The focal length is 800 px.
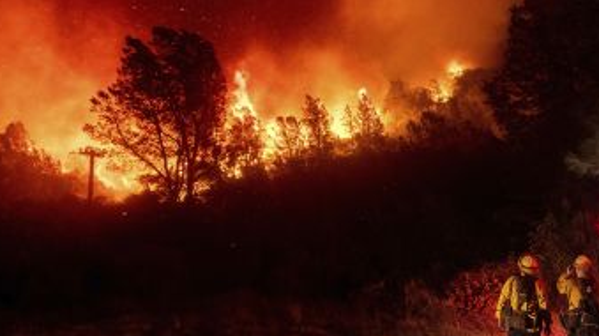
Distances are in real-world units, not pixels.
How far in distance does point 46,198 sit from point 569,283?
37232mm

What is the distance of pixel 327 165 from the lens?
49.7m

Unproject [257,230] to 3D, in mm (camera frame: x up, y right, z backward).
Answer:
(-2599, -1768, -33640)

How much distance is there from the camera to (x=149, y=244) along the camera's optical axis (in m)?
31.3

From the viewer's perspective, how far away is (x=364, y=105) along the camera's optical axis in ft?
216

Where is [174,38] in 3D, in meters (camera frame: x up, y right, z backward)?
(6.92, -6.69, -42.35)

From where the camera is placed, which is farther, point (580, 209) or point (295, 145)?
point (295, 145)

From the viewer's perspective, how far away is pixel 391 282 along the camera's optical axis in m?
22.0

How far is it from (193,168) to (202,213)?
645 centimetres

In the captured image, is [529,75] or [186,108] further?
[186,108]

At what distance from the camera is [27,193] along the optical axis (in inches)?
1960

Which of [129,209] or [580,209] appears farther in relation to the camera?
[129,209]

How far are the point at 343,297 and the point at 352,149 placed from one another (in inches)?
1457

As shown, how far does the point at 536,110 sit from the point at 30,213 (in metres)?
24.4

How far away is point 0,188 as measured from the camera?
48.7m

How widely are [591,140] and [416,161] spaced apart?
86.4 ft

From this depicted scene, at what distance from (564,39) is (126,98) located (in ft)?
97.5

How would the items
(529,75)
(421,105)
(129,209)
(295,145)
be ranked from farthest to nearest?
(421,105) > (295,145) > (129,209) > (529,75)

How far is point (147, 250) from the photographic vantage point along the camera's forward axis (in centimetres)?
2928

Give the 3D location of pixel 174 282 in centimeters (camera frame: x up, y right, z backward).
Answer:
(-355, -392, -2532)

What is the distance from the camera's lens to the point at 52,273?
24464 mm

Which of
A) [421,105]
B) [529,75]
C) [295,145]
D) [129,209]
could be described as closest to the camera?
[529,75]

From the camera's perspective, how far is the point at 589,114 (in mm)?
17530
